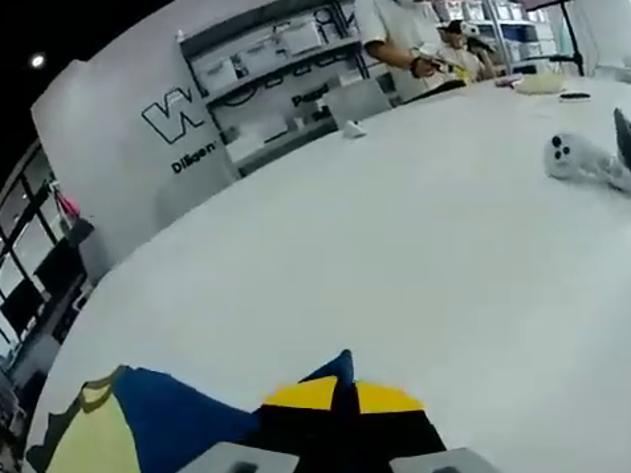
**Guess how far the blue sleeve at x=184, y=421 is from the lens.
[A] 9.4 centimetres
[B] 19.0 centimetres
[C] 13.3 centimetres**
[B] 19.0 centimetres

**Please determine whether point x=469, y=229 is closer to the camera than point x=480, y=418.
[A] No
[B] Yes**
[A] No

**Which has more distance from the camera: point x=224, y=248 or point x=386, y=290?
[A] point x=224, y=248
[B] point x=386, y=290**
[A] point x=224, y=248

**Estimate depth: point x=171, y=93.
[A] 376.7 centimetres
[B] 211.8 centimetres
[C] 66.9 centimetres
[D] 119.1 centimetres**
[B] 211.8 centimetres

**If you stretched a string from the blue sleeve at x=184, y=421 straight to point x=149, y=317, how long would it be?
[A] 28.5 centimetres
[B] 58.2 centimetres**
[A] 28.5 centimetres

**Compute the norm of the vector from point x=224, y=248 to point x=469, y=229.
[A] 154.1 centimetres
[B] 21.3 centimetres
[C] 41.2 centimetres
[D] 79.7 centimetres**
[C] 41.2 centimetres

